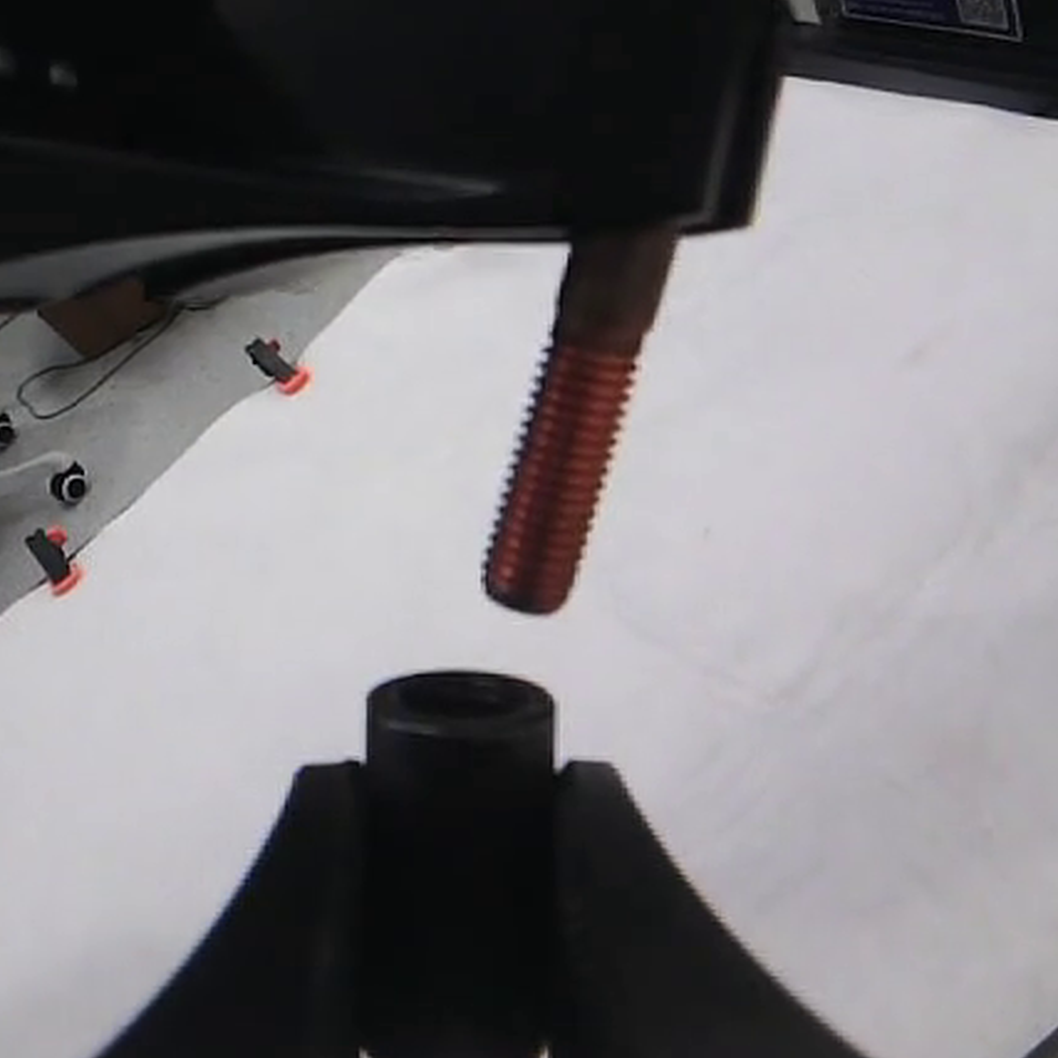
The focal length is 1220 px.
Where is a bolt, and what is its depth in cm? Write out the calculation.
Location: (618, 271)
Edges: (517, 611), (628, 233)
Size in pixels = sqrt((628 - 517)**2 + (611 - 233)**2) = 394 px
Physical size ~ 3.6 cm
Distance from the camera = focal length * physical size / size in pixels = 1220 * 3.6 / 394 = 11.1 cm
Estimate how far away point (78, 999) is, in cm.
46.6
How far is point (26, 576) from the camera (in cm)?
200.4
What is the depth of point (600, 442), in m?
0.110
